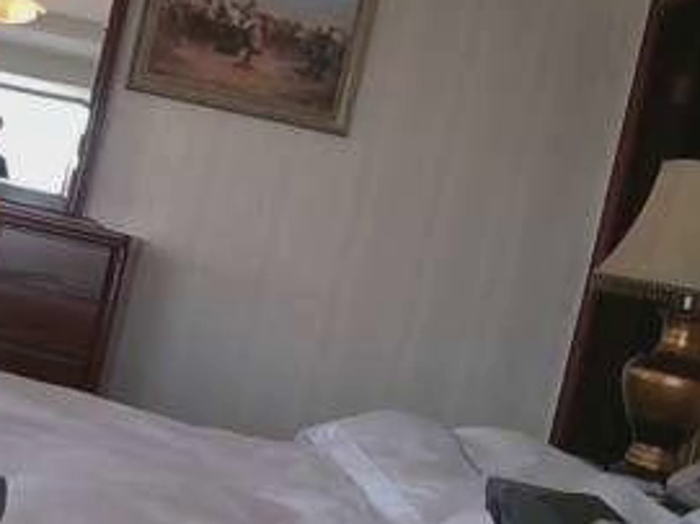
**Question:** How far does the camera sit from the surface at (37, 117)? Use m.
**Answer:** 3.424 metres.

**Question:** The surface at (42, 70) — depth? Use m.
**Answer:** 3.424 metres.

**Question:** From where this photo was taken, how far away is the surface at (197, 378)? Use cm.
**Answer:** 353.8 centimetres.

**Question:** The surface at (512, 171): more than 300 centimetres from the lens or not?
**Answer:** Yes.

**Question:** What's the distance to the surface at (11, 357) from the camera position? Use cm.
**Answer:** 299.1 centimetres.

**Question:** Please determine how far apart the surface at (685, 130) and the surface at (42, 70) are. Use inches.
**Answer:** 86.7 inches.

